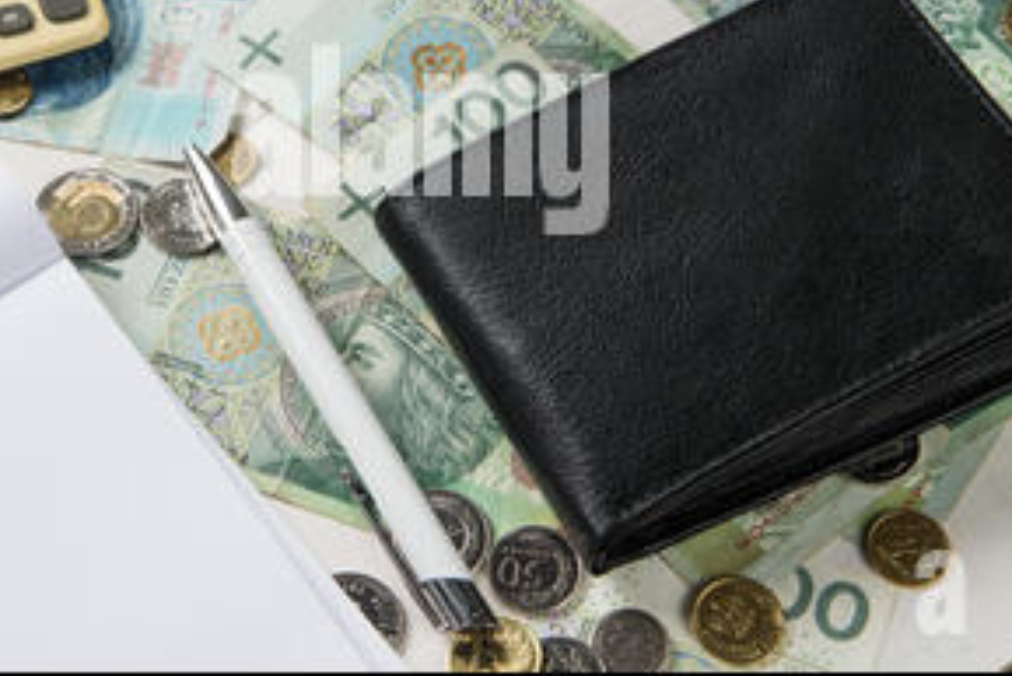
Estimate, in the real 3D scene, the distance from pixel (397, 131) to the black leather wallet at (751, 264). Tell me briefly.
Around 9.4cm.
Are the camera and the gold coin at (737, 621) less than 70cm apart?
yes
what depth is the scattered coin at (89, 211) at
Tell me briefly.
Depth: 51.1cm.
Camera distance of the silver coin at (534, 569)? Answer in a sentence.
It's 49.0cm away.
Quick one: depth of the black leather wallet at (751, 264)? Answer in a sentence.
The black leather wallet at (751, 264) sits about 47.4cm away.
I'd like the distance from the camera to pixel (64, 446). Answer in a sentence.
It's roughly 49.0cm from the lens.
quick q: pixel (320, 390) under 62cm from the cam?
yes
